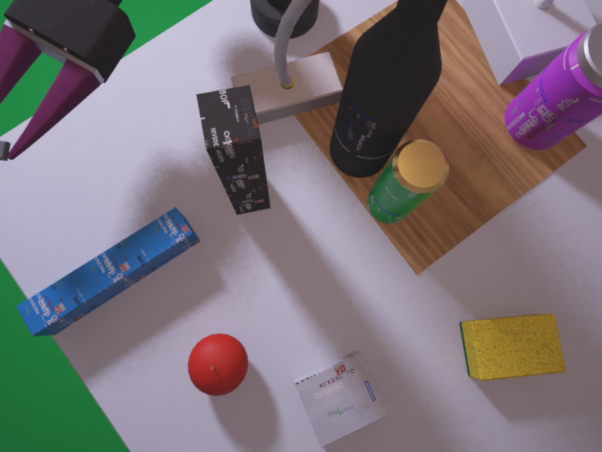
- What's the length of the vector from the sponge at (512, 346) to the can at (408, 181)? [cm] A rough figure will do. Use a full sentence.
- A string stretched from the sponge at (512, 346) to the can at (408, 181) would measure 23 cm.
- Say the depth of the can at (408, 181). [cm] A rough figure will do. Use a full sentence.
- In camera coordinates, the can at (408, 181) has a depth of 39 cm.
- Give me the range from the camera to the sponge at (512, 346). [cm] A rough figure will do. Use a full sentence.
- The sponge at (512, 346) sits 46 cm from the camera.
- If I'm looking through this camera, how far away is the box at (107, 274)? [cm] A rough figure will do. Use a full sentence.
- Along the camera's viewing axis, the box at (107, 274) is 45 cm out.
